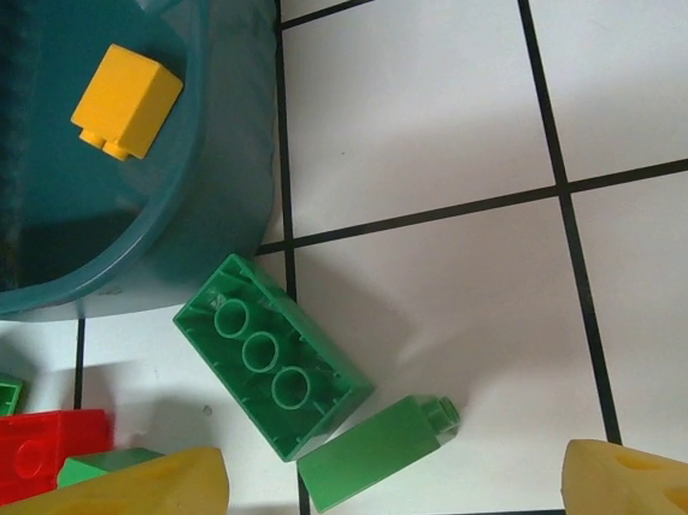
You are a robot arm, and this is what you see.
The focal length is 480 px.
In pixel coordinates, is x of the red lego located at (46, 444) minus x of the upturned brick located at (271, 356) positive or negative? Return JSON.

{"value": "negative"}

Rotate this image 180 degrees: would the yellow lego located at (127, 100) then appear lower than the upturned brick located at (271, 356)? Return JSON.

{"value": "yes"}

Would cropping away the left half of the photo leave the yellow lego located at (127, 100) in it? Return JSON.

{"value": "no"}

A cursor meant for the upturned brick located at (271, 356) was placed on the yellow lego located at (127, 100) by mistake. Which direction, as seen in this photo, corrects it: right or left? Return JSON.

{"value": "right"}

